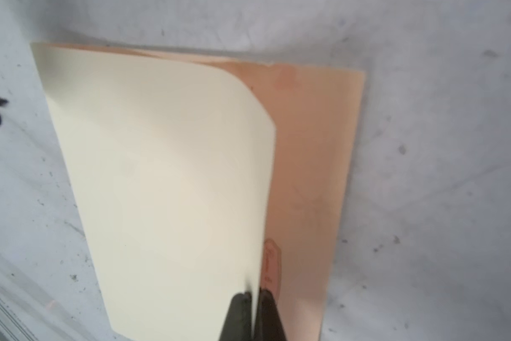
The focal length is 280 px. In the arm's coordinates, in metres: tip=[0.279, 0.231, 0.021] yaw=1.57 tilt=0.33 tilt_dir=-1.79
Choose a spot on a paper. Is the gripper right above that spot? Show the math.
Paper: pixel (167, 132)
Where the gripper would land: (262, 286)
Gap right in the image ≈ -0.031 m
Gap up in the image ≈ 0.053 m
Image right, in the arm's axes = (cos(yaw), sin(yaw)) = (cos(1.57), sin(1.57)) = (0.001, 1.000)
Image up, in the arm's axes = (-sin(yaw), cos(yaw)) = (-1.000, 0.001)
Move = gap right · image right + gap up · image up = -0.031 · (0.001, 1.000) + 0.053 · (-1.000, 0.001) = (-0.053, -0.031) m
Goal = tip + move = (0.279, 0.231) + (-0.053, -0.031) = (0.226, 0.200) m
Length of the move = √((-0.053)² + (-0.031)²) = 0.061 m
Lined up (within 0.02 m)? 0.061 ≥ 0.02, so no
